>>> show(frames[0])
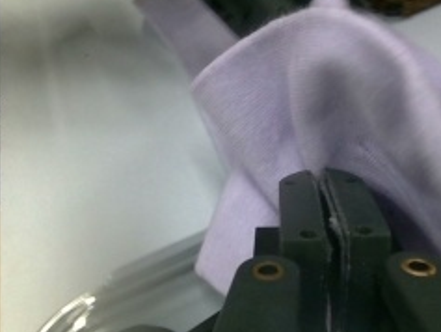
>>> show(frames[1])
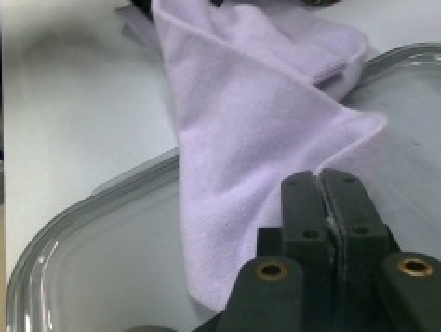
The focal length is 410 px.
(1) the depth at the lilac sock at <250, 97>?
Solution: 133 mm
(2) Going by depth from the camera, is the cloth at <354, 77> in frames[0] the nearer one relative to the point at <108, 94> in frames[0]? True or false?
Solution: true
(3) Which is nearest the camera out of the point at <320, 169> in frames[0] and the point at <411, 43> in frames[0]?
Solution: the point at <320, 169> in frames[0]
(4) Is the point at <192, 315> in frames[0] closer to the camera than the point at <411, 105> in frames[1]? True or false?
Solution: true
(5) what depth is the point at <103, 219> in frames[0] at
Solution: 155 mm
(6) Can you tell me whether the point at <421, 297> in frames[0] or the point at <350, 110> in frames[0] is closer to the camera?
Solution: the point at <421, 297> in frames[0]
